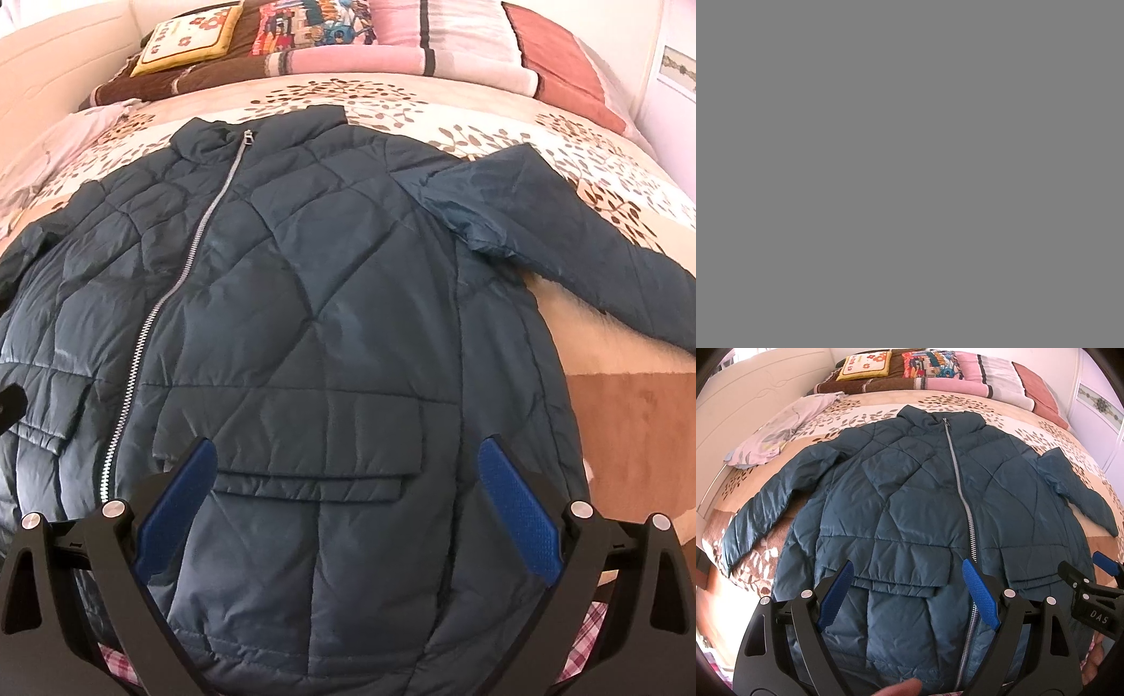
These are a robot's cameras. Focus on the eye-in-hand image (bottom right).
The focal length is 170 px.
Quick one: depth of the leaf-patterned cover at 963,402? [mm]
550 mm
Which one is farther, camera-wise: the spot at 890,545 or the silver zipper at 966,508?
The silver zipper at 966,508
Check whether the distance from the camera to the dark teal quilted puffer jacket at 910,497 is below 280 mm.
Yes
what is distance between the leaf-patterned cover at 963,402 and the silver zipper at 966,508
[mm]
624 mm
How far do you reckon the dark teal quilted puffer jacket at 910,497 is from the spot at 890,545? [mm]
70 mm
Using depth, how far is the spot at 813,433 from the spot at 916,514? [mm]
498 mm
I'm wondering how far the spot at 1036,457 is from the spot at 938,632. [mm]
401 mm
